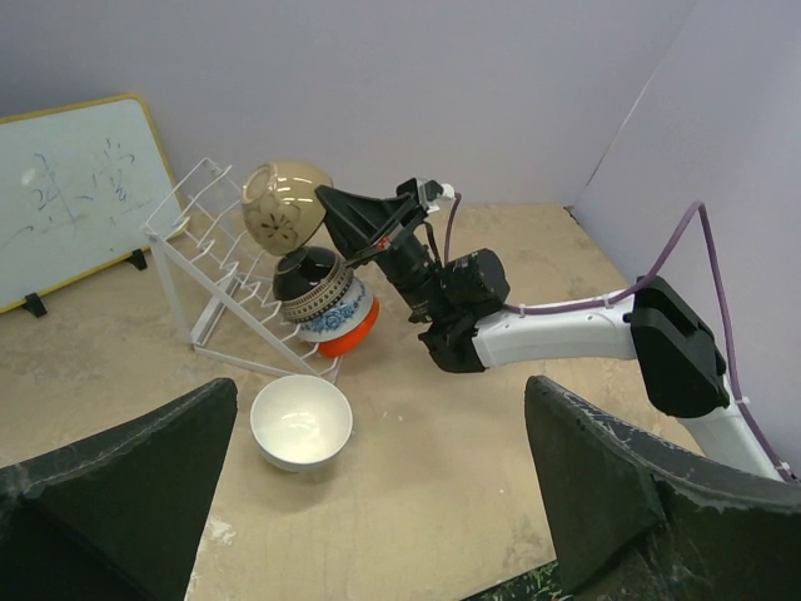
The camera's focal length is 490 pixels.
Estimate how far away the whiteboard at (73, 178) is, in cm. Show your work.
Real span ≈ 21.6 cm
Edges: (60, 109), (92, 272)
Apparent span = √((92 - 60)² + (272 - 109)²) = 166 px
Depth = focal length · real span / apparent span = 490 · 21.6 / 166 = 63.8 cm
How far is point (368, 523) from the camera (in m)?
0.570
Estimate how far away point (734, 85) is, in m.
0.860
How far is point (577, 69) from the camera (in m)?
0.938
